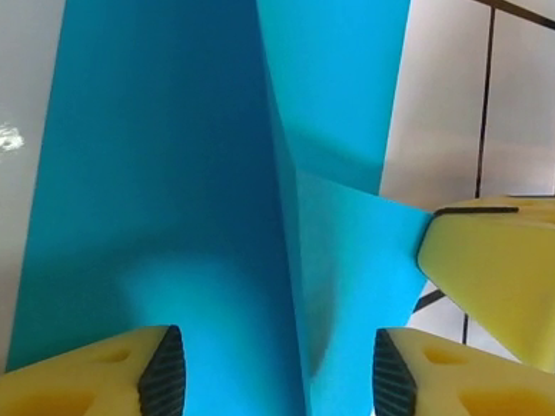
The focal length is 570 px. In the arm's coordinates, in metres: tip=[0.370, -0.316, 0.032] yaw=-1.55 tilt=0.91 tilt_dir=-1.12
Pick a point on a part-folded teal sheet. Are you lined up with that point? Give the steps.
Part-folded teal sheet: pixel (208, 203)
Going straight down, the gripper lands at: (198, 319)
Error right in the image ≈ 0.003 m
Error up in the image ≈ 0.022 m
Image right, in the arm's axes = (cos(yaw), sin(yaw)) = (cos(-1.55), sin(-1.55)) = (0.021, -1.000)
Image up, in the arm's axes = (-sin(yaw), cos(yaw)) = (1.000, 0.021)
Move = error right * image right + error up * image up = 0.003 * (0.021, -1.000) + 0.022 * (1.000, 0.021) = (0.022, -0.003) m
New position = tip + move = (0.370, -0.316) + (0.022, -0.003) = (0.392, -0.319) m
Length of the move = sqrt(0.022^2 + (-0.003)^2) = 0.022 m
Lined up (within 0.02 m)? 0.022 >= 0.02, so no
